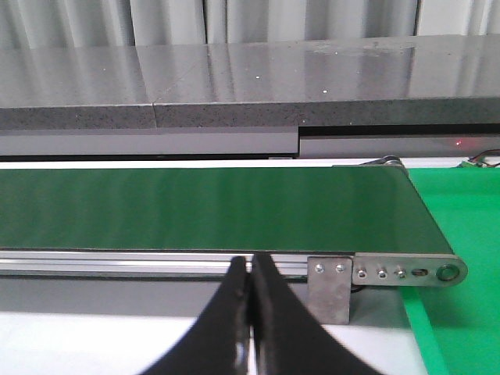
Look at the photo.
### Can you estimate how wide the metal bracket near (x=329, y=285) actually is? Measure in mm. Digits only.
34

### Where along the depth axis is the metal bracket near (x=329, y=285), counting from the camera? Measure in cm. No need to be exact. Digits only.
31

